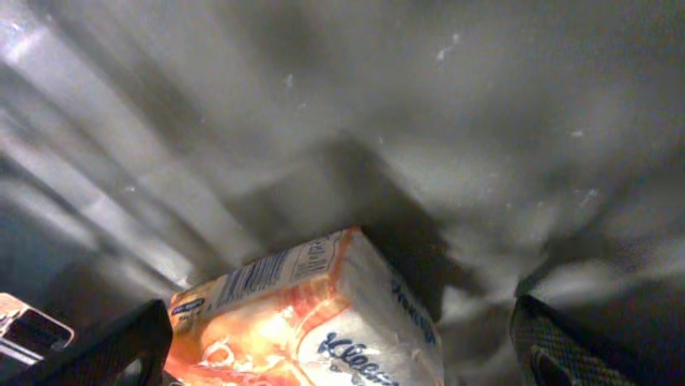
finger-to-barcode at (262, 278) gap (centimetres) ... 2.4
